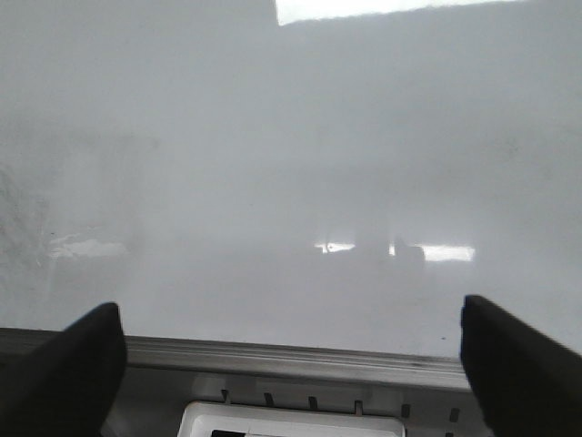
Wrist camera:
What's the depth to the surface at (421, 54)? About 27.3 cm.
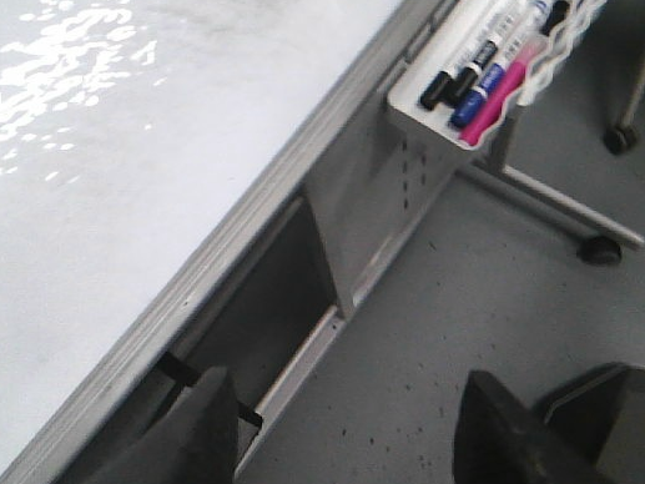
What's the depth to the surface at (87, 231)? About 26.8 cm.
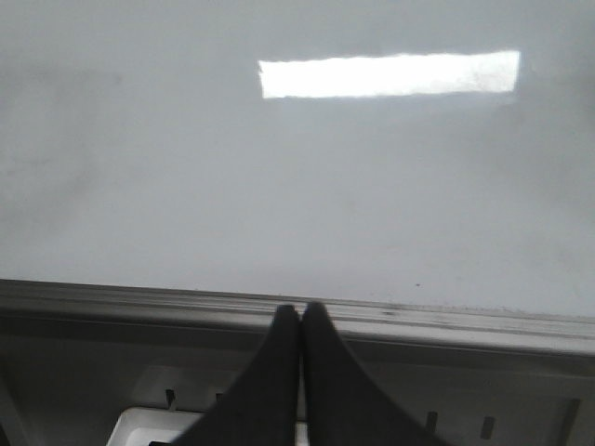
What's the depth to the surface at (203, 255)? About 26.8 cm.
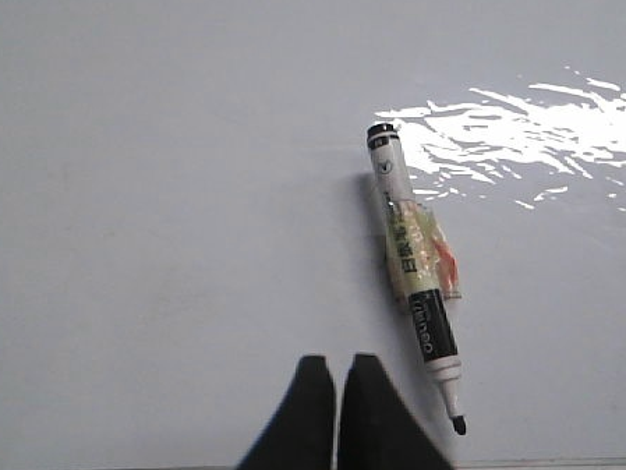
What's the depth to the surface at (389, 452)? About 8.3 cm.
